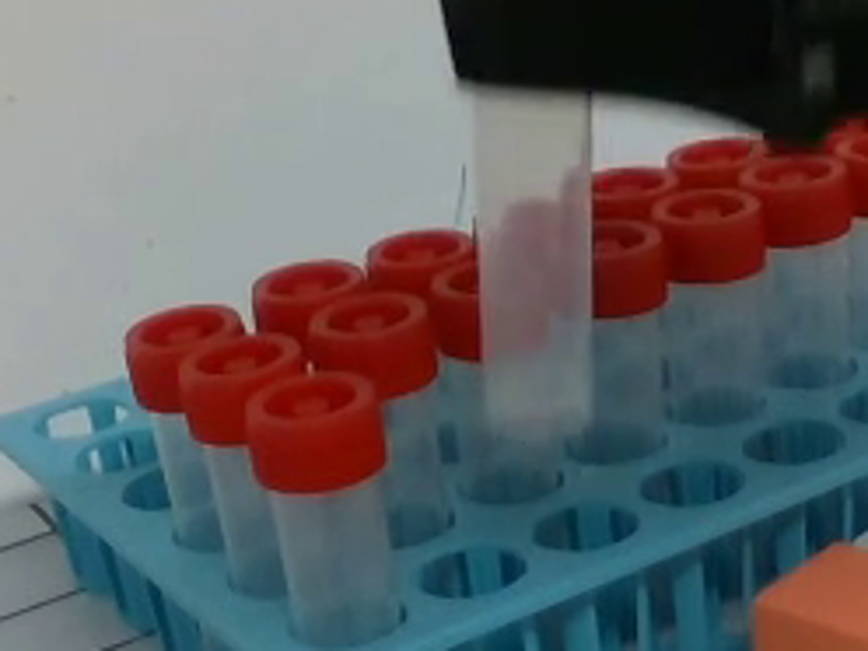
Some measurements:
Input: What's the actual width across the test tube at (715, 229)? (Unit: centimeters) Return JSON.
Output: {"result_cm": 2.4}
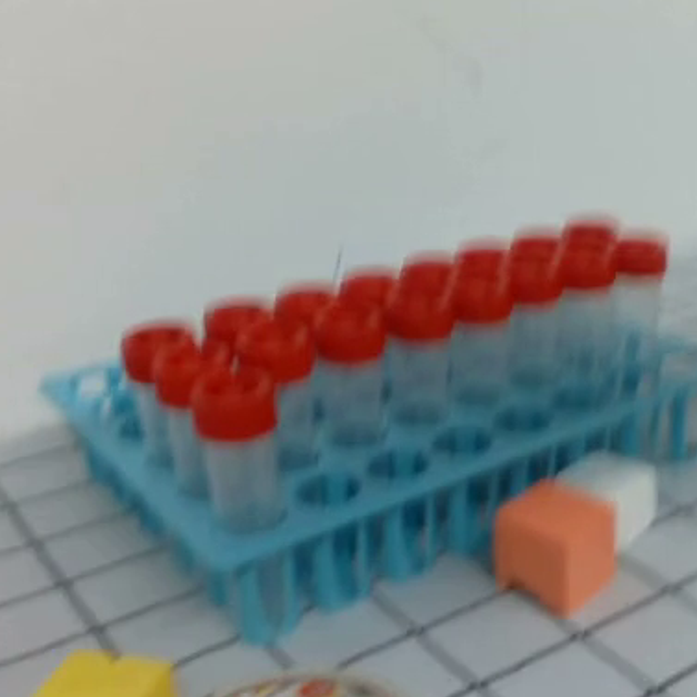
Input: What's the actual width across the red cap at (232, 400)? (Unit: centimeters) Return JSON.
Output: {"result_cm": 2.8}
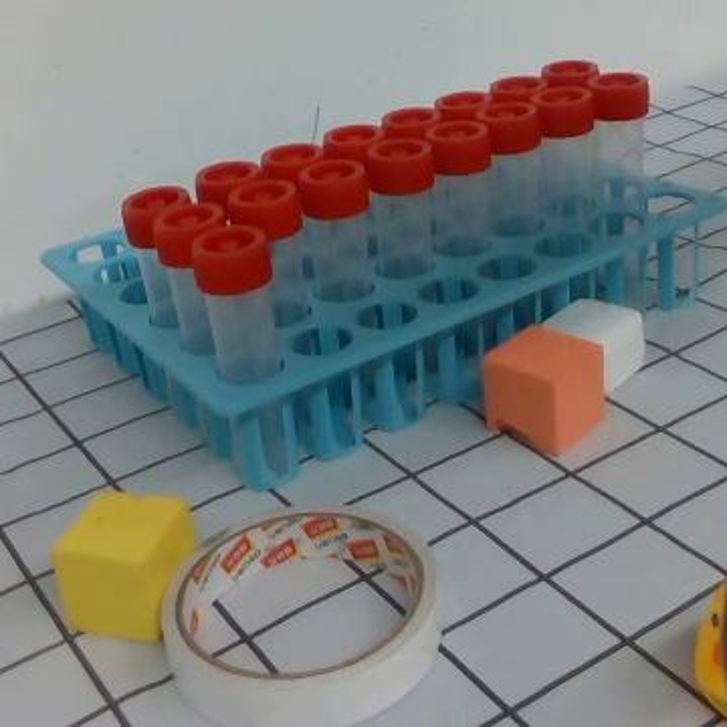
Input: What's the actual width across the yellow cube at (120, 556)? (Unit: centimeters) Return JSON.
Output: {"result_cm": 4.2}
